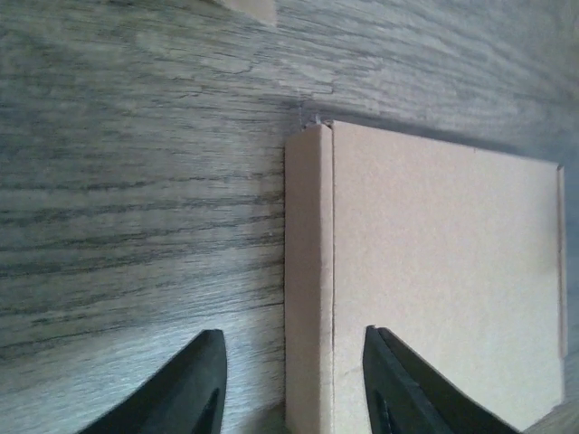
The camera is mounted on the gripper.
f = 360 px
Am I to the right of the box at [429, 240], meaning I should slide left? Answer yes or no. no
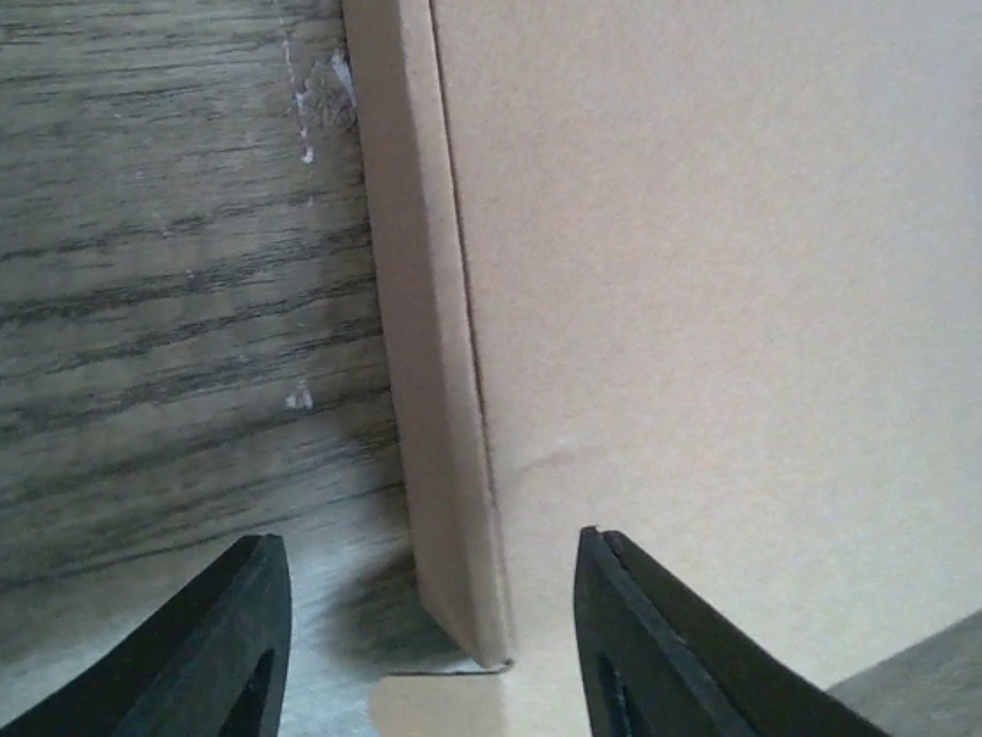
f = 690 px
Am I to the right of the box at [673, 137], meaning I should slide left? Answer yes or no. no
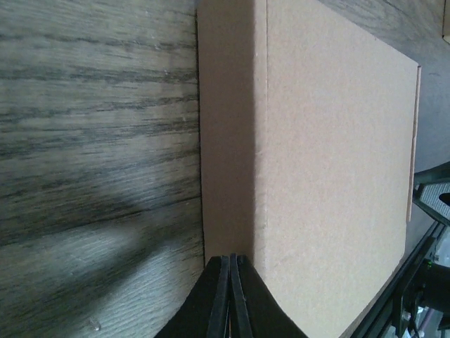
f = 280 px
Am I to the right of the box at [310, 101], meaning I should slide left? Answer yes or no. no
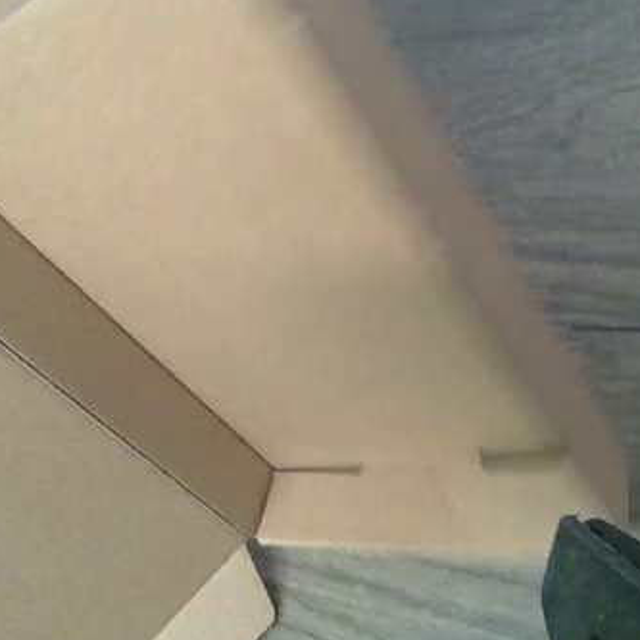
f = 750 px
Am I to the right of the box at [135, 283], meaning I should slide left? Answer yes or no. yes
